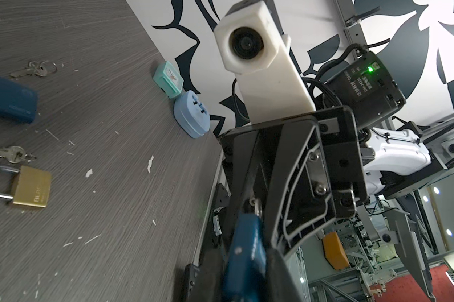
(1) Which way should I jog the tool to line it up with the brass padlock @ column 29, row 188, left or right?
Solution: left
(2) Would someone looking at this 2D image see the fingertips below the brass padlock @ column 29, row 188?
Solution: yes
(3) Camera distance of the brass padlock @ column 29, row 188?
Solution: 9 in
